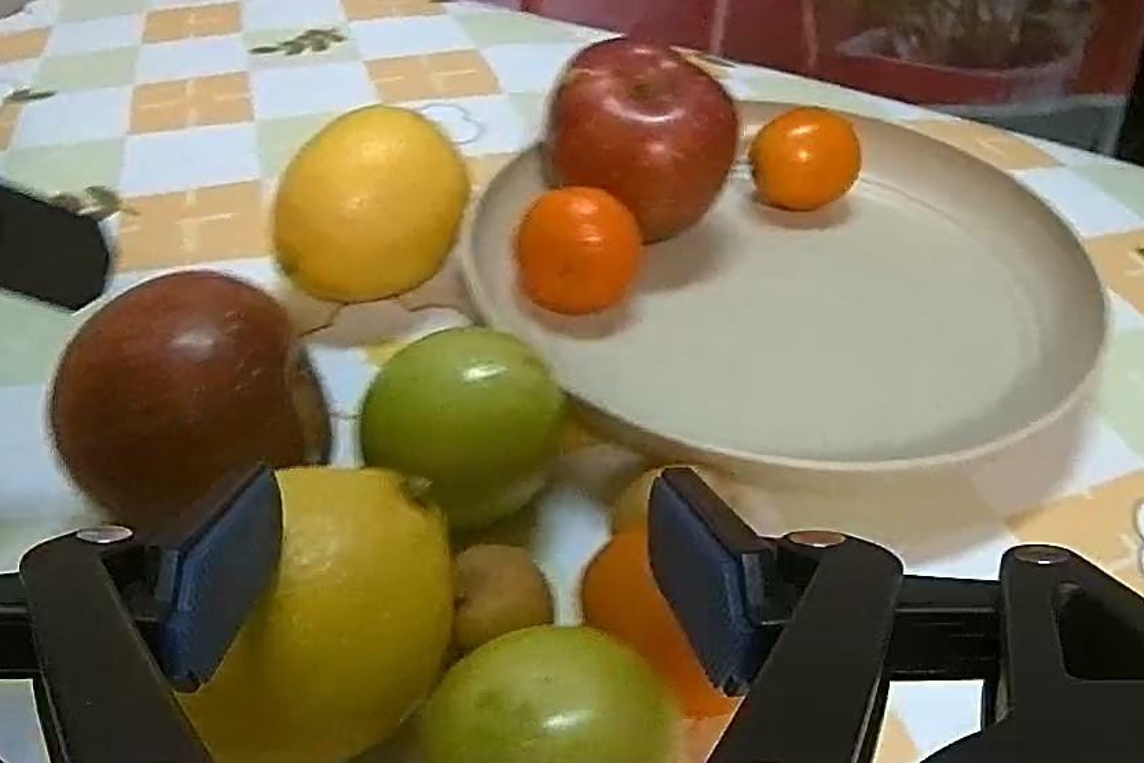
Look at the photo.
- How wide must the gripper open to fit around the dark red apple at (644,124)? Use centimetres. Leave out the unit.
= 6.0
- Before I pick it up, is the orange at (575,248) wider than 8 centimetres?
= no
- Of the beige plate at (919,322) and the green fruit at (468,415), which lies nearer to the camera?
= green fruit
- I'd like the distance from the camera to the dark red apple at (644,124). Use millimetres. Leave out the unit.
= 300
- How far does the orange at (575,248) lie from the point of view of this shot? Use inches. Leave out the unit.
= 11.3
